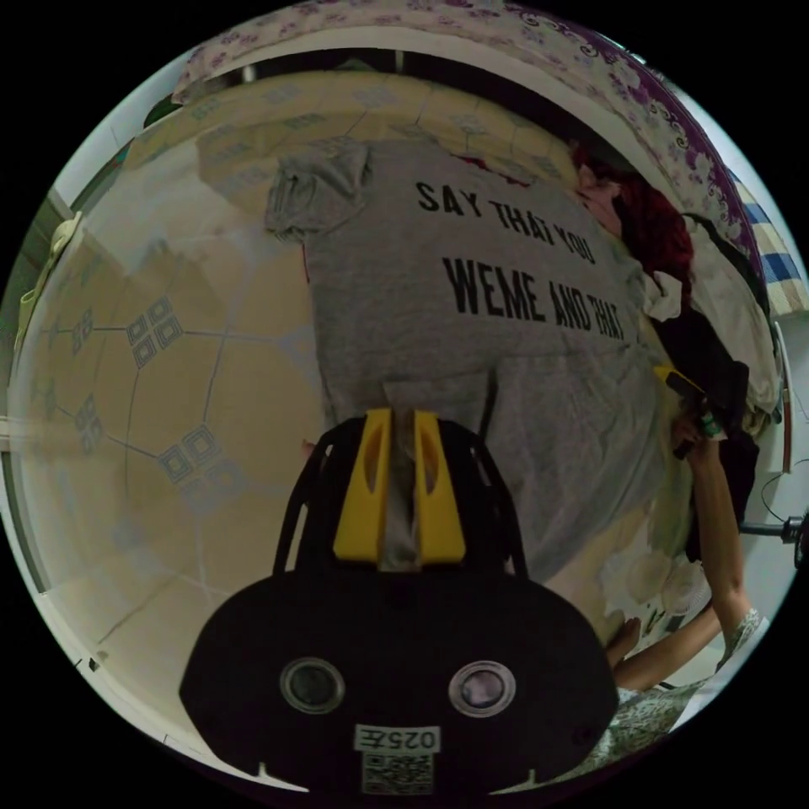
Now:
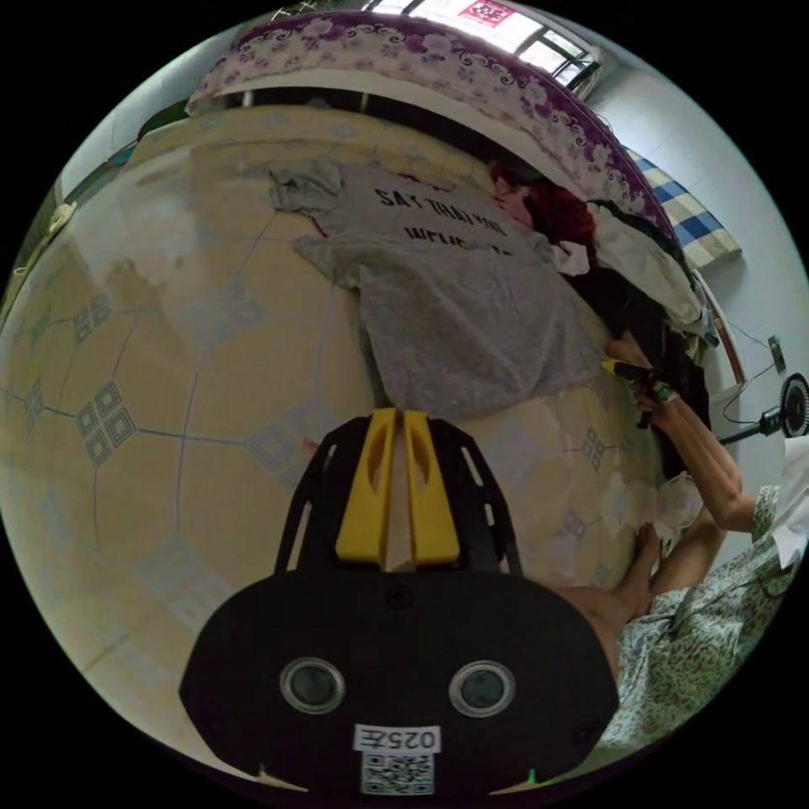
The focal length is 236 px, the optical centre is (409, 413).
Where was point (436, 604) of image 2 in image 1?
on the gripper
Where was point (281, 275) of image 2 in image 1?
[305, 417]
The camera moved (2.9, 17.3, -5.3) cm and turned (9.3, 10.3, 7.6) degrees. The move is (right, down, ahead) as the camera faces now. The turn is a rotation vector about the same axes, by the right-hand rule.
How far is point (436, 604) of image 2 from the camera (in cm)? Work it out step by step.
In image 1: it moves with the camera, so can't triangulate
Depth by eye ≈ 4.4 cm
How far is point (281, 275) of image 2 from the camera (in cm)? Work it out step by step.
In image 1: (305, 417)
Lens distortion: too large to triangulate
Depth by eye ≈ 18.9 cm
